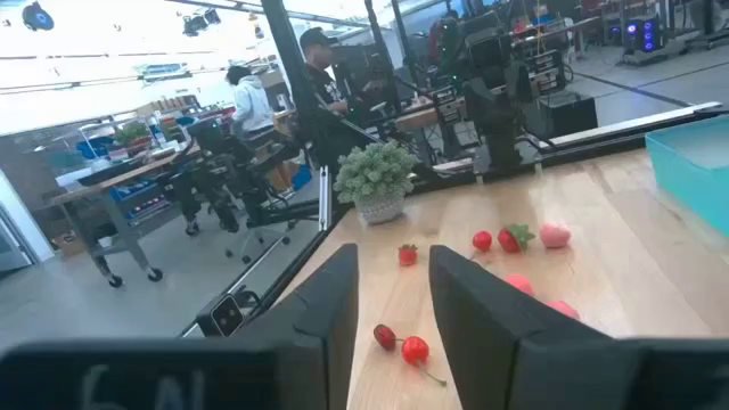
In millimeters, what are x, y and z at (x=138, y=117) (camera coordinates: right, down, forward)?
(-2376, -920, 3881)

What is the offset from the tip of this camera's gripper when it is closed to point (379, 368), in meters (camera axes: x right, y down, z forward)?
(0.006, 0.137, 0.240)

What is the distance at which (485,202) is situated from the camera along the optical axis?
0.636 metres

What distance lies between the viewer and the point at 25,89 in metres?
3.641

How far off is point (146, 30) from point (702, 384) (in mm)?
5220

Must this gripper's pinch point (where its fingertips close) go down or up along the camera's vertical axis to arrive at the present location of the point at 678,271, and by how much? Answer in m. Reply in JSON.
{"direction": "down", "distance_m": 0.044}

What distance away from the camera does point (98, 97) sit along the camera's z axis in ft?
13.088

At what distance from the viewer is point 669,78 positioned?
3517mm

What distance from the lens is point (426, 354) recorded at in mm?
335

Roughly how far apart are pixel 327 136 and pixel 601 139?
0.539m

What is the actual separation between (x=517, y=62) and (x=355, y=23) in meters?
4.048

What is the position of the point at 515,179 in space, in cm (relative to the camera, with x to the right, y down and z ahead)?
(28.4, -4.7, 68.7)

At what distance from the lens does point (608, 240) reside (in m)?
0.419

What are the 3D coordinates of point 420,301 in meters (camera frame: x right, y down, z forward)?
(0.067, 0.111, 0.427)

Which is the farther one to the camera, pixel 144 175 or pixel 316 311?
pixel 144 175

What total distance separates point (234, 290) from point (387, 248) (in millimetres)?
236

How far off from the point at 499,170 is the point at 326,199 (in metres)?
0.354

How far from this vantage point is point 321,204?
79.3cm

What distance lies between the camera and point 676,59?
403.8cm

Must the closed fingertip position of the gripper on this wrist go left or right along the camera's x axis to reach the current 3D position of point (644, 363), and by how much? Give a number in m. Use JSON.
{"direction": "right", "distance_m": 0.017}

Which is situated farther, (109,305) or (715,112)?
(109,305)

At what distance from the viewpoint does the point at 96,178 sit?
2829 mm

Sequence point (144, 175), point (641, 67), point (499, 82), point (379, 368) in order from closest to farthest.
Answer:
point (379, 368), point (499, 82), point (144, 175), point (641, 67)

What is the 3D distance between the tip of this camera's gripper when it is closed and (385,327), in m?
0.283

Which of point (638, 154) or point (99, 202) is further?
point (99, 202)

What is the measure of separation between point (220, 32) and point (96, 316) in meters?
3.540

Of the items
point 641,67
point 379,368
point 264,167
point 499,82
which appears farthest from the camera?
point 641,67
